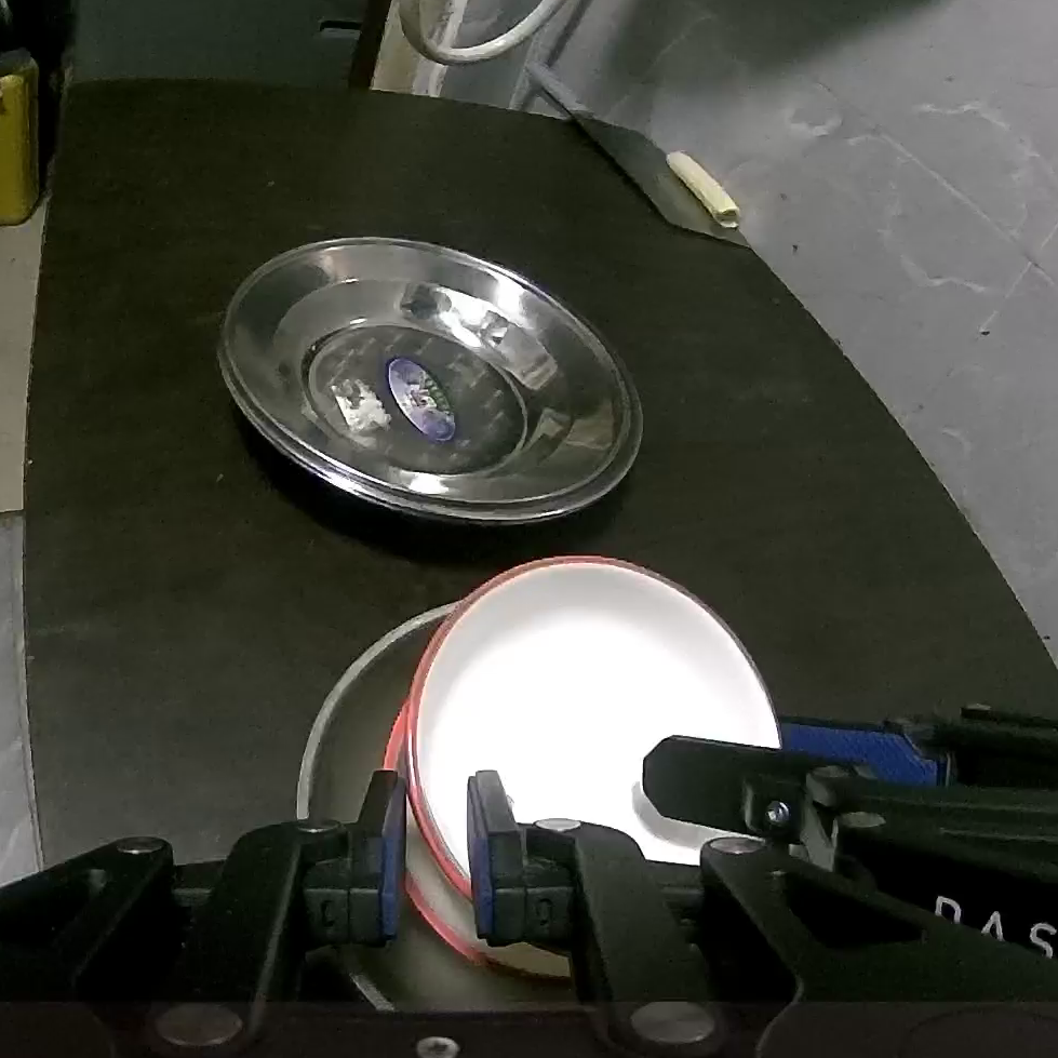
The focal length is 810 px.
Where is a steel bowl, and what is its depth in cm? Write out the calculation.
Pixel: (418, 376)
Endpoints: (226, 314), (636, 450)
Size in pixels = √((636 - 226)² + (450 - 314)²) = 432 px
True size ≈ 16.5 cm
Depth = focal length × true size / size in pixels = 810 × 16.5 / 432 = 30.9 cm
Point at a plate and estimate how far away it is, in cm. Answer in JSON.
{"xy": [563, 669], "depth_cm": 18.9}
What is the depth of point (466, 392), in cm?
32.9
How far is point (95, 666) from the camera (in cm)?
22.6
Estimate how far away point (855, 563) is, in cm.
35.5
